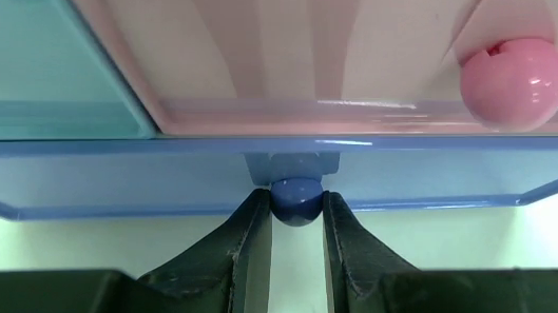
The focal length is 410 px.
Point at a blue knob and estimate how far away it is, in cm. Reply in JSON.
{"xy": [295, 196], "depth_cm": 13.4}
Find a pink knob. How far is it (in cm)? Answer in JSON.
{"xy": [514, 82], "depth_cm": 8.2}
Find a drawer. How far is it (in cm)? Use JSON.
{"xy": [150, 177], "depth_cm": 13.7}
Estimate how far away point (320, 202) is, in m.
0.139
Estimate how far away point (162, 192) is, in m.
0.149
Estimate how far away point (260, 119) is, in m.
0.106
